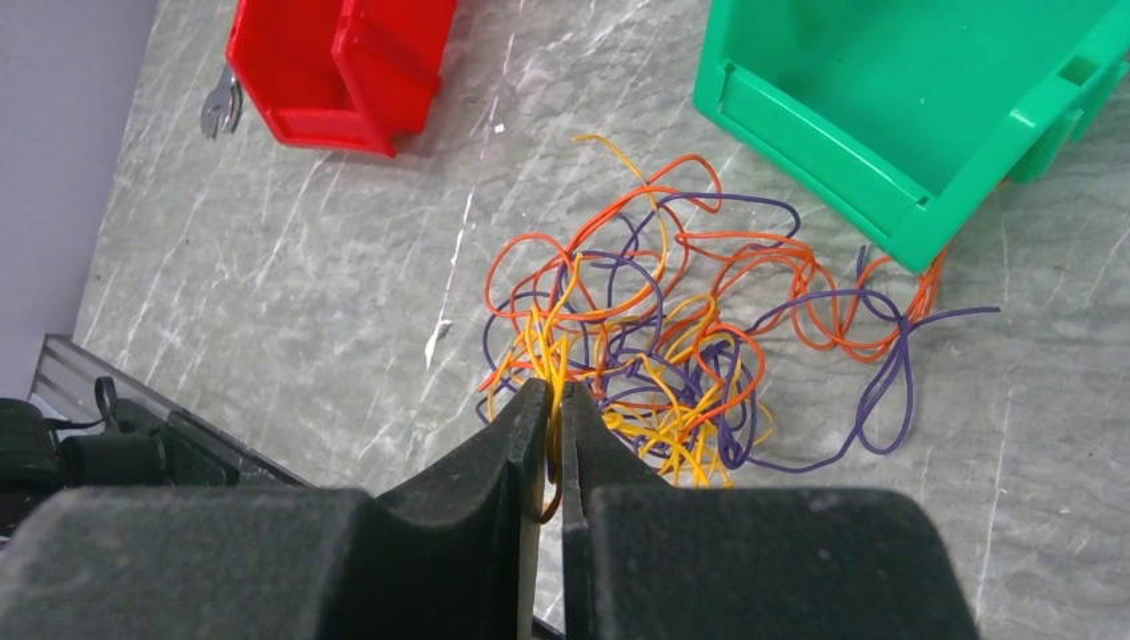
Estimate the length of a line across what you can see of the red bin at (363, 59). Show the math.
Physical size ≈ 13.4 cm
Edge pixels: (239, 78), (439, 78)
Size in the image = 439 − 239 = 200 px
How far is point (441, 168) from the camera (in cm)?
37.1
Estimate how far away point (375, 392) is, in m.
0.374
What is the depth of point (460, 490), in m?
0.077
